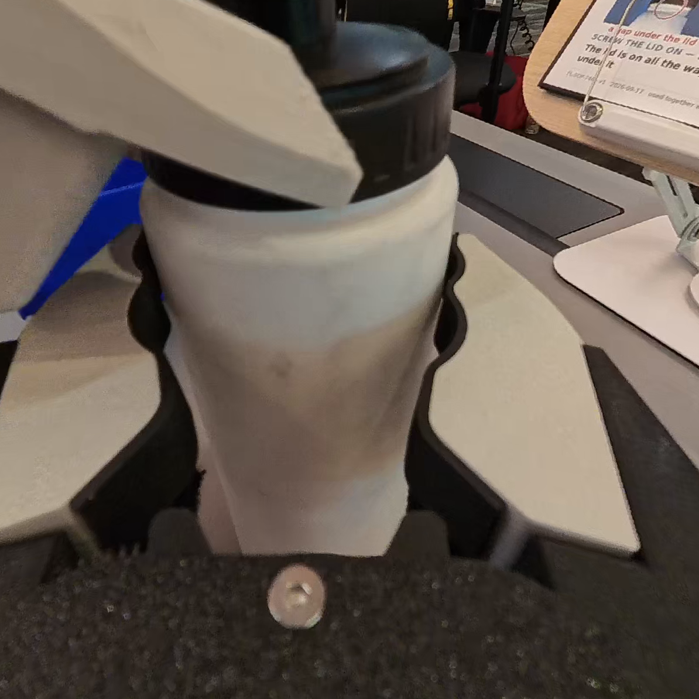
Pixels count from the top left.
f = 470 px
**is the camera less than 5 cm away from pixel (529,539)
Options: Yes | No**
No

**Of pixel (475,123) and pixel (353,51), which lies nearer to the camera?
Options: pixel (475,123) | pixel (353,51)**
pixel (353,51)

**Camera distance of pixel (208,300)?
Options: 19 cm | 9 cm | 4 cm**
9 cm

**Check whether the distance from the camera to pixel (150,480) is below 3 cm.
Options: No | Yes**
No

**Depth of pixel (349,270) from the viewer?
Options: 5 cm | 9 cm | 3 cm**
9 cm

